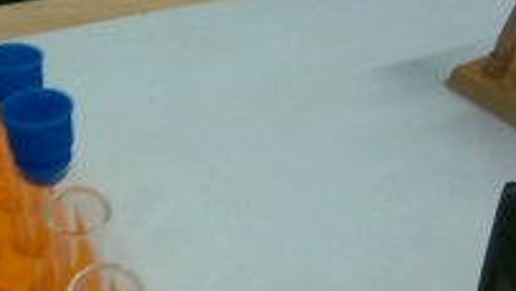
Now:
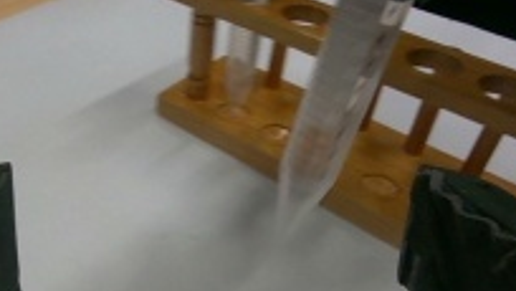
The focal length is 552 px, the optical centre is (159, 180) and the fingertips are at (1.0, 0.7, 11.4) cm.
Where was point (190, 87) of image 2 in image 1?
[489, 65]
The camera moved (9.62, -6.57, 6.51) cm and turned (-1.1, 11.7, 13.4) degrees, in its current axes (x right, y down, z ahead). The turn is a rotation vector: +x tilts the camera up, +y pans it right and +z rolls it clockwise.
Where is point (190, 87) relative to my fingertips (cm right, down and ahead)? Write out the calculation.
In image 1: (489, 65)
Lens distortion: small
Without the rotation = (489, 65) rotated by (1.1, -11.7, -13.4) degrees = (320, 9)
Parallax in x = 320 - 190 = 130 px
Pixels from centre = 320 - 159 = 161 px
Depth = (focal length * move right - pixels from centre * move ahead) / parallax = (552 * 9.62 - 161 * 6.51) / 130 = (5310.24 - 1048.11) / 130 = 4262.13 / 130 = 32.8 cm
Right of the camera = (x - centre x) * depth / focal length = (190 - 159) * 32.8 / 552 = 1.8 cm
Down from the camera = (y - centre y) * depth / focal length = (87 - 180) * 32.8 / 552 = -5.5 cm
Offset = (right, down, depth) - fingertips = (1.8, -5.5, 32.8) - (1.0, 0.7, 11.4) = (0.8, -6.2, 21.4) cm
If I closed now, would that point be between the fingertips? no
